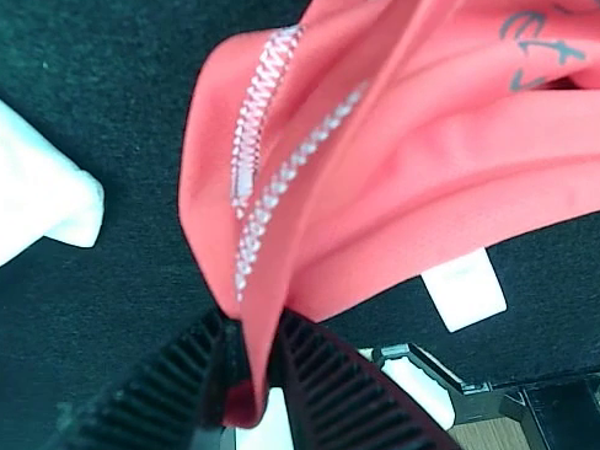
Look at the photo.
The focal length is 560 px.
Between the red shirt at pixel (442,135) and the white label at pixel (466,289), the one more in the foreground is the red shirt.
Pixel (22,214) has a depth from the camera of 167 mm.
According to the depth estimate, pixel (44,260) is 190 mm from the camera.
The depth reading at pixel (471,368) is 268 mm.
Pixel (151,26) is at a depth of 142 mm.
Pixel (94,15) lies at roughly 140 mm from the camera.
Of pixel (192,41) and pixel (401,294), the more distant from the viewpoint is pixel (401,294).
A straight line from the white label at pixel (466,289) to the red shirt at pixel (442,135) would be 100 mm long.
